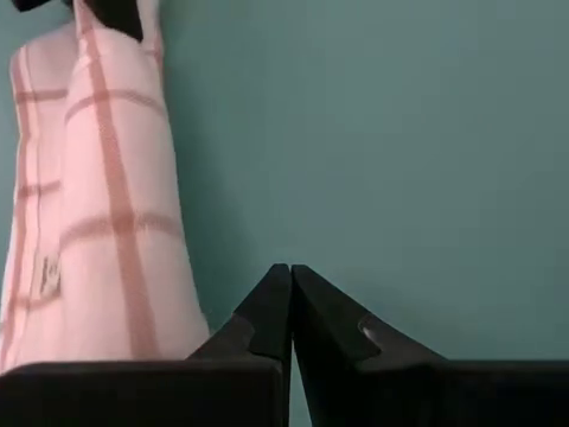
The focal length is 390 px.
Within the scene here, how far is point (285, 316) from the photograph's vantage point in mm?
75

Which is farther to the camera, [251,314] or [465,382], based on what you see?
[251,314]

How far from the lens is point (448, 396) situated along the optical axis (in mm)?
37

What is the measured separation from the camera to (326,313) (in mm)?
75

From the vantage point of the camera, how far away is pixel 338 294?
0.086m

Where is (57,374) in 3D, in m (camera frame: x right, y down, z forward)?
(-0.021, 0.015, 0.033)

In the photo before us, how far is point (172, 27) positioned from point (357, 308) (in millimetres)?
262

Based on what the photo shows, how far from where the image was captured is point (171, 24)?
273 millimetres

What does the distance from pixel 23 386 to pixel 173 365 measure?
14 mm

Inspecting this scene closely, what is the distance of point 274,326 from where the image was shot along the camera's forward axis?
0.227 feet

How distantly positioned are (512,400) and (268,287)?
2.23 inches

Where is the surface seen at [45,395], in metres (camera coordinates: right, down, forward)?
(-0.023, 0.017, 0.034)

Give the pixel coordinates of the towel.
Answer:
(95, 214)

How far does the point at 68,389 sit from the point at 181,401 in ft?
0.035

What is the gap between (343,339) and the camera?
0.065 meters

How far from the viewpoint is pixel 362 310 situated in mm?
78
